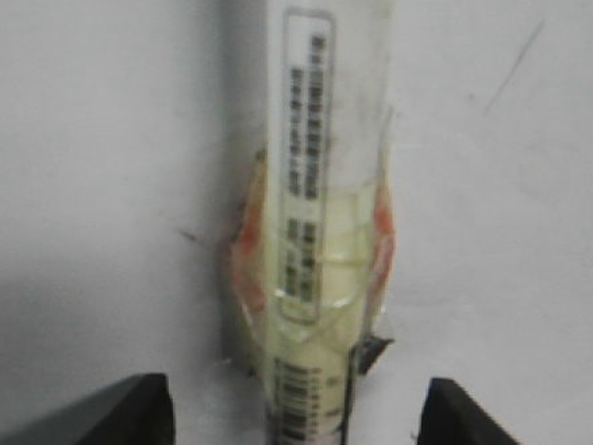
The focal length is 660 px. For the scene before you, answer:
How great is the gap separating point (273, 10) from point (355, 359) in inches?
2.16

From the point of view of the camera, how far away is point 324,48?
78 mm

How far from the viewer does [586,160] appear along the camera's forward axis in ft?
0.431

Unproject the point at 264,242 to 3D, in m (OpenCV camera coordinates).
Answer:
(-0.005, 0.003, 0.098)

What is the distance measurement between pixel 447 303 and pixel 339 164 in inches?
2.53

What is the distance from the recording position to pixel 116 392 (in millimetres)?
122

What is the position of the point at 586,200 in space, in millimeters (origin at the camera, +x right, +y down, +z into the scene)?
(59, -4, 137)

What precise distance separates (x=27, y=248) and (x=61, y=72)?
0.093 feet

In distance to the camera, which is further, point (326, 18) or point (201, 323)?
point (201, 323)

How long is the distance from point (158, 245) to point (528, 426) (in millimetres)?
111

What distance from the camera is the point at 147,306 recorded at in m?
0.116

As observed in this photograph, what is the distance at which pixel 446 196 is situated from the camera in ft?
0.410

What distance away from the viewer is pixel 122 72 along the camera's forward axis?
0.096m

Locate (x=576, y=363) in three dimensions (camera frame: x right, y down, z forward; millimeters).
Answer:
(68, 34, 161)

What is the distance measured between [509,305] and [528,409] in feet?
0.119

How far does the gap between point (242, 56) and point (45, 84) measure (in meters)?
0.028

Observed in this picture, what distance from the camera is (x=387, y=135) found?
114 millimetres

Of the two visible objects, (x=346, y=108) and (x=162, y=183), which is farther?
(x=162, y=183)

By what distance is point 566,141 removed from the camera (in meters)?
0.127

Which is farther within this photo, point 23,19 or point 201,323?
point 201,323

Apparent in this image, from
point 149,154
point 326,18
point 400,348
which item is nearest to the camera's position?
point 326,18

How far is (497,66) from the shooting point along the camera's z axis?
11.5cm

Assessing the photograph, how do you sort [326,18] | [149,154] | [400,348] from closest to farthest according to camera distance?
[326,18], [149,154], [400,348]
